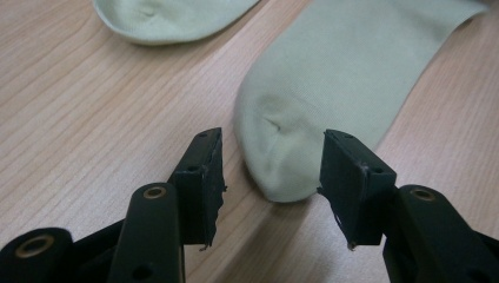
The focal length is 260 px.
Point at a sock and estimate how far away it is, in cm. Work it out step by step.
Position in the image: (331, 79)
Edges: (287, 31), (393, 116)
Size in the image = sqrt((393 - 287)^2 + (116 - 31)^2) = 136 px
Physical size ≈ 7.5 cm
Depth = focal length * physical size / size in the image = 260 * 7.5 / 136 = 14.3 cm
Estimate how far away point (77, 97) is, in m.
0.132
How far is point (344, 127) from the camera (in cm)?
12.1
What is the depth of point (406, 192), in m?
0.067
